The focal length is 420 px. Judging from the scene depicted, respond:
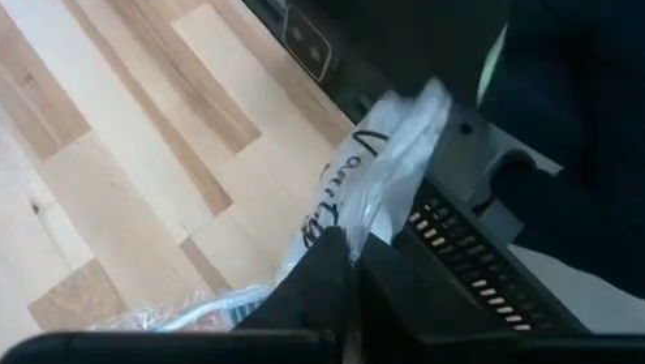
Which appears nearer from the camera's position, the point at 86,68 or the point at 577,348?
the point at 577,348

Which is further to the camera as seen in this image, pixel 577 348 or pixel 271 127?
pixel 271 127

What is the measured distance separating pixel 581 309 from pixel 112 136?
113.7 cm

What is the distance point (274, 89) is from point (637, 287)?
56.0 centimetres

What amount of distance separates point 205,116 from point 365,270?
0.768 feet

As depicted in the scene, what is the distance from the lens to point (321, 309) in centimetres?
6.4

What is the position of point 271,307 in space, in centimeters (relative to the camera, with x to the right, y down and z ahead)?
(-0.8, 1.9, 6.4)

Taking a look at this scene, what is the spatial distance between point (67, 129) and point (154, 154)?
6.2cm

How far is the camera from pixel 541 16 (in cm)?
60.3

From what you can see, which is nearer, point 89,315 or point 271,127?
point 89,315

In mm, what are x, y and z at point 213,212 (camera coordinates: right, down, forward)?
(-71, 19, 271)

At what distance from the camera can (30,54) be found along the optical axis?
29.0cm

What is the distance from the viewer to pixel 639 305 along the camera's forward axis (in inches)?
41.44

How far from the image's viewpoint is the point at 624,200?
0.553 m

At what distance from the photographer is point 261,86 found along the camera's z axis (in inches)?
11.78

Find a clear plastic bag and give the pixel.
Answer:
[394, 161]

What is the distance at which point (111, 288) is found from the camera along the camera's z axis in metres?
0.253

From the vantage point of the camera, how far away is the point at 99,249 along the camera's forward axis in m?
0.258
